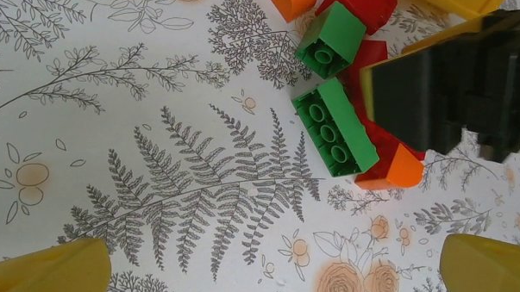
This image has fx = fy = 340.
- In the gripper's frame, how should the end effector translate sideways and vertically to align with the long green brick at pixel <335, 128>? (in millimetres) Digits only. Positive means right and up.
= (41, -24)
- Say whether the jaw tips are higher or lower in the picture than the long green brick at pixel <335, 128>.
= lower
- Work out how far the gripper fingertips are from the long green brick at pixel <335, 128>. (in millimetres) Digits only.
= 138
